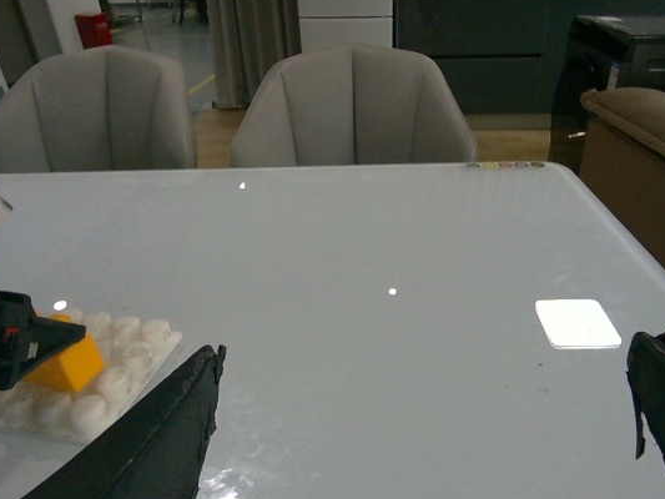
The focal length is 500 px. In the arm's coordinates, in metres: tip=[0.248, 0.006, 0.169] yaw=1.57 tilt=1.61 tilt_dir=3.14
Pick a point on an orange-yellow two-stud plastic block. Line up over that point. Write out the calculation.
Orange-yellow two-stud plastic block: at (66, 372)
Where the gripper would land: below the image
Error right in the image ≈ -0.243 m
Error up in the image ≈ 0.210 m
Image right, in the arm's axes = (cos(yaw), sin(yaw)) = (cos(1.57), sin(1.57)) = (0.001, 1.000)
Image up, in the arm's axes = (-sin(yaw), cos(yaw)) = (-1.000, 0.001)
Move = error right × image right + error up × image up = -0.243 × (0.001, 1.000) + 0.210 × (-1.000, 0.001) = (-0.210, -0.243) m
Goal = tip + move = (0.248, 0.006) + (-0.210, -0.243) = (0.038, -0.237) m
Distance to move = √((-0.210)² + (-0.243)²) = 0.321 m
Already lined up (within 0.02 m)? 0.321 ≥ 0.02, so no
